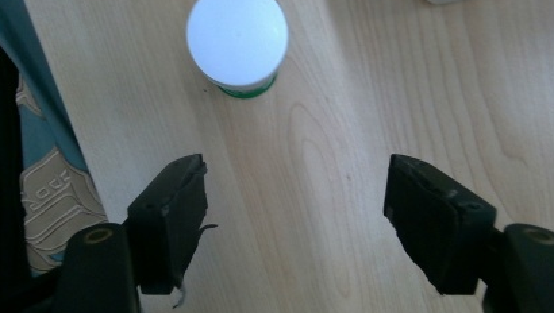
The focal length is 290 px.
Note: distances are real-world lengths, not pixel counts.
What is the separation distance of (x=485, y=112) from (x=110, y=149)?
0.224 metres

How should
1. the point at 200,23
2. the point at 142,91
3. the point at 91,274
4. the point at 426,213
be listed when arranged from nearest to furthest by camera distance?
1. the point at 91,274
2. the point at 426,213
3. the point at 200,23
4. the point at 142,91

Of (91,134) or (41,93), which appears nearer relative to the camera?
(91,134)

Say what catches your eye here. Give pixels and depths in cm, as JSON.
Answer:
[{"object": "jar", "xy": [237, 39], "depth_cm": 11.4}, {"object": "patterned cloth", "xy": [47, 192], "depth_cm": 22.3}]

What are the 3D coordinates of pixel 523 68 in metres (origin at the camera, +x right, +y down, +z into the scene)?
(0.148, -0.053, 0.178)

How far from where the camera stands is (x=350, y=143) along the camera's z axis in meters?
0.175

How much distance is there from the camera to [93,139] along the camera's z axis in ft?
0.543

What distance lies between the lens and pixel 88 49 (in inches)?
6.33

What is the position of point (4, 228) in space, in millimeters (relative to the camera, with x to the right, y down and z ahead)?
(-207, 55, 219)

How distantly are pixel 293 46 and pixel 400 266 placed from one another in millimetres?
150

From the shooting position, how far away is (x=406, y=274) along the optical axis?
0.186 metres

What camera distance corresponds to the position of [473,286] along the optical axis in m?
0.071

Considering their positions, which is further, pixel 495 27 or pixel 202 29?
pixel 495 27

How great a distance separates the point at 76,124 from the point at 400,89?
188mm

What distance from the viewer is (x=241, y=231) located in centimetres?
17.6

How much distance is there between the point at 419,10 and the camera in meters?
0.170

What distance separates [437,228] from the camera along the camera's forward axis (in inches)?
2.86

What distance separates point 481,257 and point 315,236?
117 mm
